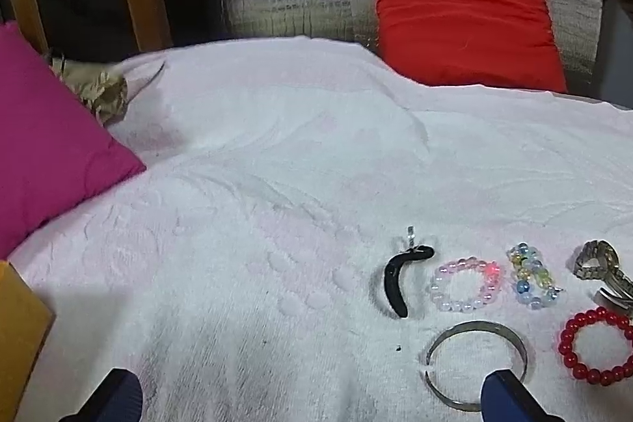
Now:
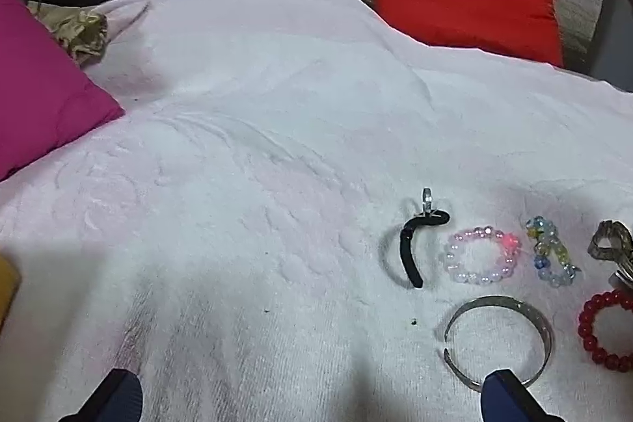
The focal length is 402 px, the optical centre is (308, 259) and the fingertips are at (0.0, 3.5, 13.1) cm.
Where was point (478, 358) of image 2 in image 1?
[457, 378]
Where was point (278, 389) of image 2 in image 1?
[271, 408]
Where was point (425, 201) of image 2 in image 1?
[409, 239]
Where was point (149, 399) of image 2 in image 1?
[161, 416]
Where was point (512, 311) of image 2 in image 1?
[493, 334]
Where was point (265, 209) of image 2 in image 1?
[267, 253]
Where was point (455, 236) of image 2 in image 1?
[441, 268]
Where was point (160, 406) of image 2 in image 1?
out of view
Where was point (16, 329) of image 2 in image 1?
[48, 361]
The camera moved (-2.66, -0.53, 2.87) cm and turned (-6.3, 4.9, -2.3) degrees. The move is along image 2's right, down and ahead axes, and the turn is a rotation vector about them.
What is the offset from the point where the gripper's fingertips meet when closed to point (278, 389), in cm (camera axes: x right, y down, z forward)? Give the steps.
Same point in image 1: (271, 408)
Lens distortion: small
With the camera's turn undone = (271, 408) rotated by (6.3, -4.9, 2.3) degrees = (233, 359)
Disparity in x = 233 - 278 = -45 px
Pixels from centre = 233 - 308 = -75 px
Depth = (focal length * move right - pixels from centre * move ahead) / disparity = (402 * (-2.66) - (-75) * 2.87) / (-45) = (-1069.32 - (-215.25)) / (-45) = -854.07 / (-45) = 19.0 cm
Right of the camera: about -1.5 cm
Down from the camera: about 6.4 cm
Offset = (right, down, depth) - fingertips = (-1.5, 6.4, 19.0) - (0.0, 3.5, 13.1) = (-1.5, 2.9, 5.9) cm
Would the fingertips close on that exact spot? no
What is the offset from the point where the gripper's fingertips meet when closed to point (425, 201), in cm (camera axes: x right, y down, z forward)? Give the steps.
Same point in image 1: (409, 239)
Lens distortion: small
With the camera's turn undone = (409, 239) rotated by (6.3, -4.9, 2.3) degrees = (376, 198)
Disparity in x = 376 - 425 = -49 px
Pixels from centre = 376 - 308 = 68 px
Depth = (focal length * move right - pixels from centre * move ahead) / disparity = (402 * (-2.66) - 68 * 2.87) / (-49) = (-1069.32 - 195.16) / (-49) = -1264.48 / (-49) = 25.8 cm
Right of the camera: about 7.8 cm
Down from the camera: about -3.9 cm
Offset = (right, down, depth) - fingertips = (7.8, -3.9, 25.8) - (0.0, 3.5, 13.1) = (7.8, -7.4, 12.7) cm
Would the fingertips close on that exact spot? no
